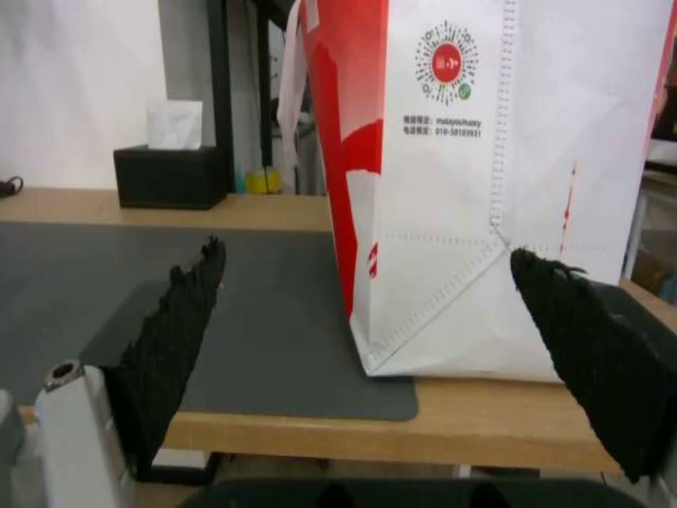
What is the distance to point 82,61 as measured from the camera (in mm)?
824

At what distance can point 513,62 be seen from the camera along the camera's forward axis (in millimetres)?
245

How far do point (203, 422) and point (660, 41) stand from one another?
0.408m

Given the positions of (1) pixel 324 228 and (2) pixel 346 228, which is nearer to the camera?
(2) pixel 346 228

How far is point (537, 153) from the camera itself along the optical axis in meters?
0.254

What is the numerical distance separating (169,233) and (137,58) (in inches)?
16.87

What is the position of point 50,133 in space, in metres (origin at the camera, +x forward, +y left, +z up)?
(0.870, 0.749, 0.231)

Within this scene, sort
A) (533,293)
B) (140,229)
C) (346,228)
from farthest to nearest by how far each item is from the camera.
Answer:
(140,229) → (346,228) → (533,293)

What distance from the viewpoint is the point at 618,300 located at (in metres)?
0.085

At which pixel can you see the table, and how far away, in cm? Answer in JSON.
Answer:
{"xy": [494, 424], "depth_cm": 27.6}

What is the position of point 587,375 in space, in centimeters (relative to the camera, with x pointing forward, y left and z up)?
(8.8, -6.4, -2.4)

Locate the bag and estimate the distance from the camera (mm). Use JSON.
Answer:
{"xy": [452, 176], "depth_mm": 259}

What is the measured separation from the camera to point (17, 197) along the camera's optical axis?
2.473 feet

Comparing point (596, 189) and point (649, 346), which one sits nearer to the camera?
point (649, 346)

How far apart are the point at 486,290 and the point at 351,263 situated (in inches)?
4.45

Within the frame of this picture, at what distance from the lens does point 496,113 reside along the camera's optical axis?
250 millimetres

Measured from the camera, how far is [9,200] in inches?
29.19

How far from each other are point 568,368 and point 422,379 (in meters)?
0.228

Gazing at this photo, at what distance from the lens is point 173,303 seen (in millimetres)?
90
